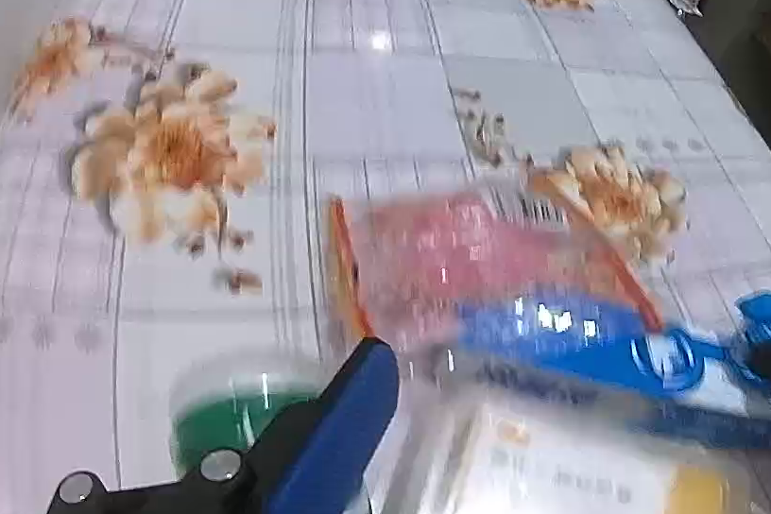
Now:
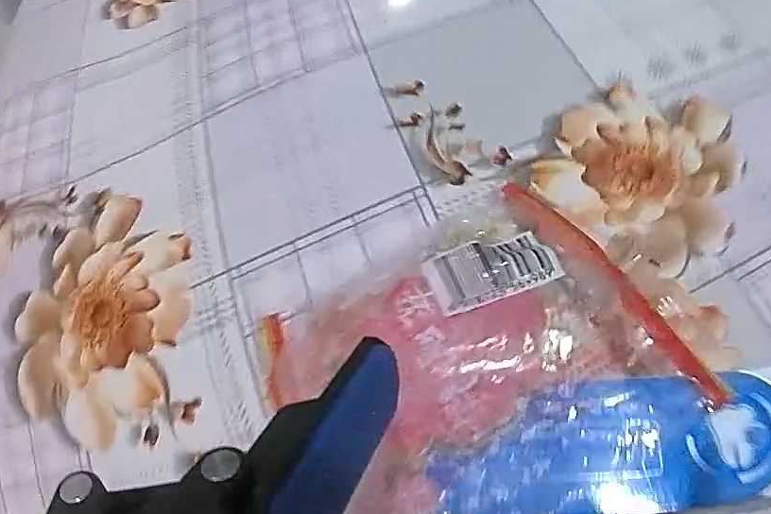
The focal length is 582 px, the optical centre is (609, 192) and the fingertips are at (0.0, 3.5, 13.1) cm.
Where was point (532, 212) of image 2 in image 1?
[549, 194]
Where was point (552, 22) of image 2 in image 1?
[577, 89]
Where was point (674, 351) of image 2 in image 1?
[634, 296]
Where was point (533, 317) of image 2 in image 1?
[546, 243]
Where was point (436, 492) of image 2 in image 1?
[457, 320]
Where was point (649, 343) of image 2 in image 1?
[619, 287]
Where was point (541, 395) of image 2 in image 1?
[543, 285]
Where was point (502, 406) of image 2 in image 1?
[516, 283]
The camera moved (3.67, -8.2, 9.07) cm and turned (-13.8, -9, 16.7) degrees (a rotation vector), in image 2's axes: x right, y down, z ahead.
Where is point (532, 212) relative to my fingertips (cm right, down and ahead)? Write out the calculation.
In image 1: (549, 194)
Lens distortion: small
Without the rotation = (549, 194) rotated by (13.8, 9, -16.7) degrees = (622, 58)
Disparity in y = 58 - 212 = -154 px
Pixels from centre = 58 - 192 = -134 px
Depth = (focal length * move down - pixels from centre * move ahead) / disparity = (582 * (-8.2) - (-134) * 9.07) / (-154) = (-4772.4 - (-1215.38)) / (-154) = -3557.02 / (-154) = 23.1 cm
Right of the camera = (x - centre x) * depth / focal length = (532 - 609) * 23.1 / 582 = -3.1 cm
Down from the camera = (y - centre y) * depth / focal length = (212 - 192) * 23.1 / 582 = 0.8 cm
From the fingertips = (right, down, depth) - fingertips = (-3.1, 0.8, 23.1) - (0.0, 3.5, 13.1) = (-3.1, -2.7, 10.0) cm
Between the fingers? no
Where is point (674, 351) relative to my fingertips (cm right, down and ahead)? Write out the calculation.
In image 1: (634, 296)
Lens distortion: small
Without the rotation = (634, 296) rotated by (13.8, 9, -16.7) degrees = (734, 132)
Disparity in y = 132 - 351 = -219 px
Pixels from centre = 132 - 192 = -60 px
Depth = (focal length * move down - pixels from centre * move ahead) / disparity = (582 * (-8.2) - (-60) * 9.07) / (-219) = (-4772.4 - (-544.2)) / (-219) = -4228.2 / (-219) = 19.3 cm
Right of the camera = (x - centre x) * depth / focal length = (674 - 609) * 19.3 / 582 = 2.2 cm
Down from the camera = (y - centre y) * depth / focal length = (351 - 192) * 19.3 / 582 = 5.3 cm
From the fingertips = (right, down, depth) - fingertips = (2.2, 5.3, 19.3) - (0.0, 3.5, 13.1) = (2.2, 1.8, 6.2) cm
Between the fingers? no
